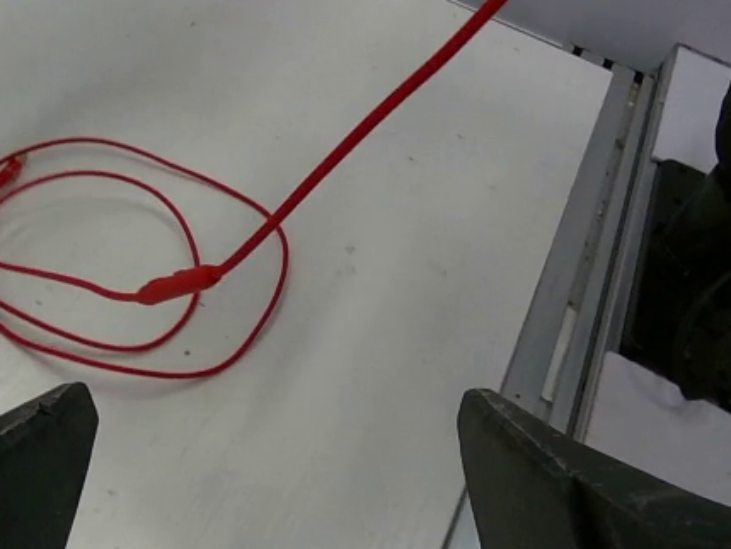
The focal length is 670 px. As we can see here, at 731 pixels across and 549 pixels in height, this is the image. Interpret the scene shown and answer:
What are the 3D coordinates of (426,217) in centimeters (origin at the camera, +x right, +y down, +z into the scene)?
(3.7, -3.5, 42.7)

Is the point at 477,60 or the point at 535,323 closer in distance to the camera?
the point at 535,323

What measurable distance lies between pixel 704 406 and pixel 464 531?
0.561ft

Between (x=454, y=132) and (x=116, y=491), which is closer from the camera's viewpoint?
(x=116, y=491)

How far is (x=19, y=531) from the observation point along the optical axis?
105 millimetres

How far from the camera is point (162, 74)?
1.490ft

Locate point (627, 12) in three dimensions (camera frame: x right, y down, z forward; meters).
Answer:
(0.235, -0.235, 0.647)

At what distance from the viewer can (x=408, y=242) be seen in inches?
16.04

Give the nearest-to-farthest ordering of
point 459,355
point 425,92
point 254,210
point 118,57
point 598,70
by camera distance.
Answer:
point 459,355 < point 254,210 < point 118,57 < point 425,92 < point 598,70

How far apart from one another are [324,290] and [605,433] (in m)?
0.164

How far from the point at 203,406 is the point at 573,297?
9.35 inches

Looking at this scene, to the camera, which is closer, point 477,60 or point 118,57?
point 118,57

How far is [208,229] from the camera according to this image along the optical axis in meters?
0.374

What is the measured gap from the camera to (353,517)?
0.938ft

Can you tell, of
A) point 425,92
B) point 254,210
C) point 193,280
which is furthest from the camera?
point 425,92

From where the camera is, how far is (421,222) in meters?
0.422

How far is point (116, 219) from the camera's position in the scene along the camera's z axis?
36.1 centimetres

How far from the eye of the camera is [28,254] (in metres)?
0.330

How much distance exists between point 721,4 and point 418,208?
1.270 feet

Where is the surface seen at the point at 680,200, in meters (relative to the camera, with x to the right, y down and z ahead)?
(0.219, -0.051, 0.495)

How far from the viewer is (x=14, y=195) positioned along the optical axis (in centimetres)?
35.3

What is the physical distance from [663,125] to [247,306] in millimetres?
392

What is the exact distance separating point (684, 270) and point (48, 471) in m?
0.414
